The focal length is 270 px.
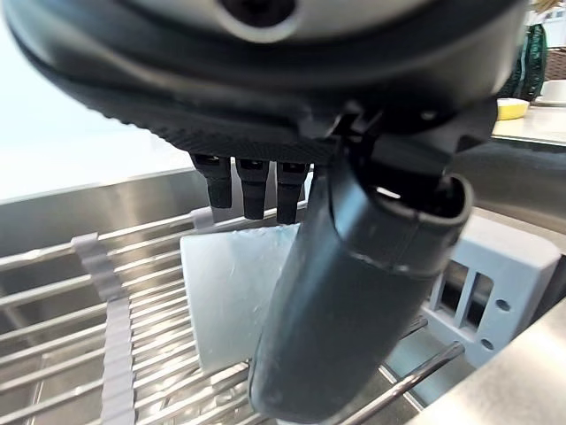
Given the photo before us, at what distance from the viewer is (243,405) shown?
0.462 ft

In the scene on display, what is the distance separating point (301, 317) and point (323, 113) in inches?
1.85

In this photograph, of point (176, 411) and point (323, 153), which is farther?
point (176, 411)

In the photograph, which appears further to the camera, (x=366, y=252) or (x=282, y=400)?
(x=282, y=400)

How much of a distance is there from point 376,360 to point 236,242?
8.5 cm

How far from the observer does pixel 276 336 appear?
2.96 inches

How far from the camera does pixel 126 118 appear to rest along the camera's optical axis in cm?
6.2

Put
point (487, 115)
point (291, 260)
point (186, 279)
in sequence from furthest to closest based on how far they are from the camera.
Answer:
point (186, 279), point (291, 260), point (487, 115)

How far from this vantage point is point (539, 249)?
143 mm

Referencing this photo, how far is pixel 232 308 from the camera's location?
0.120 meters

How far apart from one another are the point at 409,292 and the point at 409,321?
0.011 m

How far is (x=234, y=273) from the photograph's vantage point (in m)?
0.124

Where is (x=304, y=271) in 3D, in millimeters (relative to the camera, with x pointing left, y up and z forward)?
(-2, -11, 64)

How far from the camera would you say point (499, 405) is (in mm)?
87

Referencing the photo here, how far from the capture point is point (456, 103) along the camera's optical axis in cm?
4.8

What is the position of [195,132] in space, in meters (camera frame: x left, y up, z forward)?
(0.027, 0.025, 0.073)

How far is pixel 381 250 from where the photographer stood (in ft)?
0.174

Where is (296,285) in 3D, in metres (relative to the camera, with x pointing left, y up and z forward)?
(0.000, -0.015, 0.066)

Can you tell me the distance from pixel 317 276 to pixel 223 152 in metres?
0.054

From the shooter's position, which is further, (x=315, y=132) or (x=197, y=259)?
(x=197, y=259)

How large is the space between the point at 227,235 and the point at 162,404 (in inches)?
4.16

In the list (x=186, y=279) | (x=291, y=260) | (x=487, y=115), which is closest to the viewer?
(x=487, y=115)
